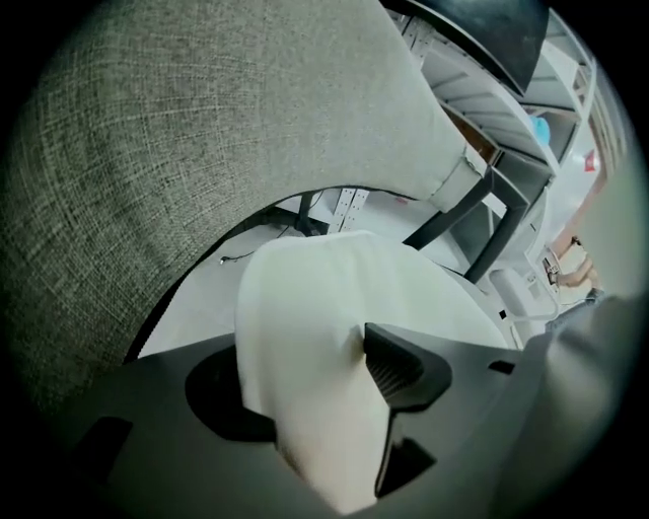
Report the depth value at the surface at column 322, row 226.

Around 30.3 inches.

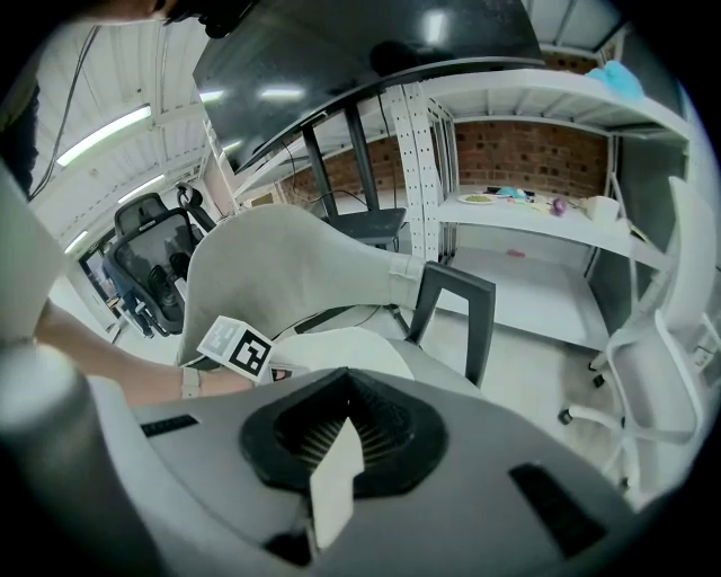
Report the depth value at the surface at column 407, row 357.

Around 12.9 inches.

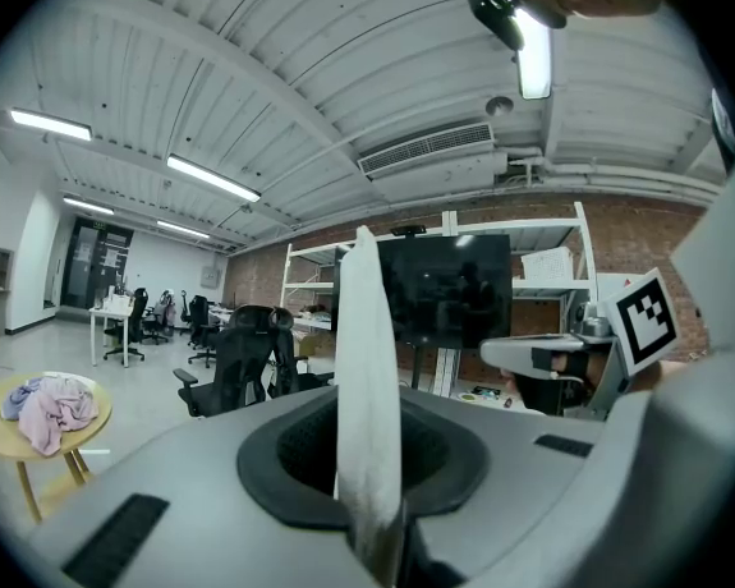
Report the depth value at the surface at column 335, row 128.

Around 59.7 inches.

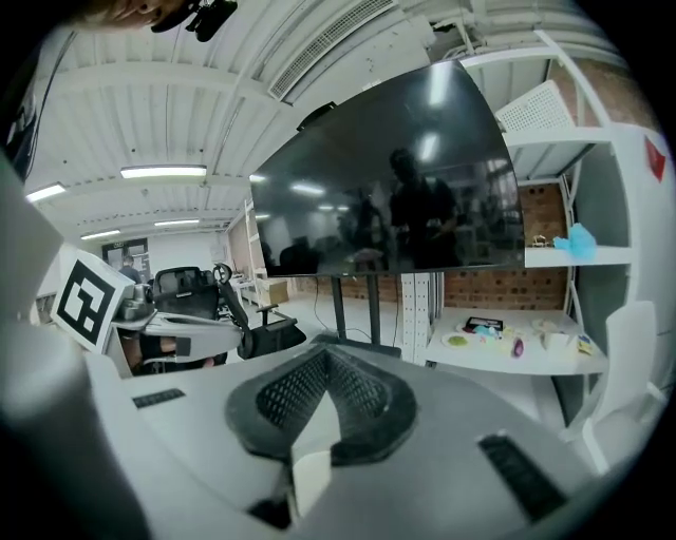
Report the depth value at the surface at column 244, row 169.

Around 95.5 inches.

